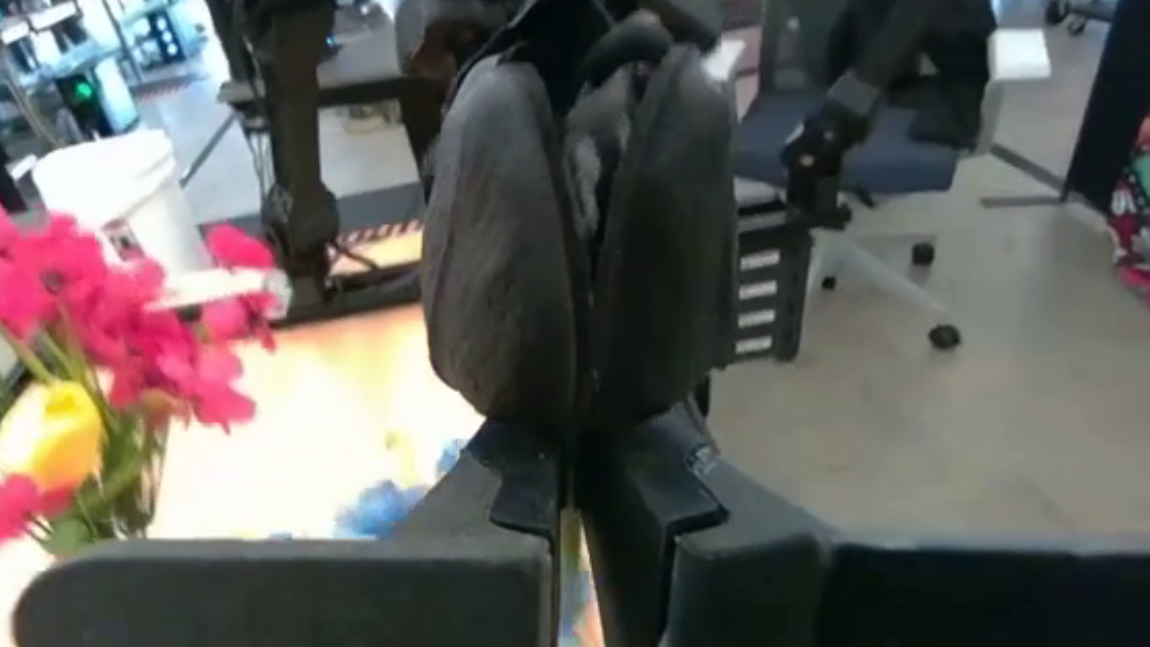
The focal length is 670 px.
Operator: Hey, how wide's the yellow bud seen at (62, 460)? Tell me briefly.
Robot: The width of the yellow bud seen at (62, 460) is 2.5cm.
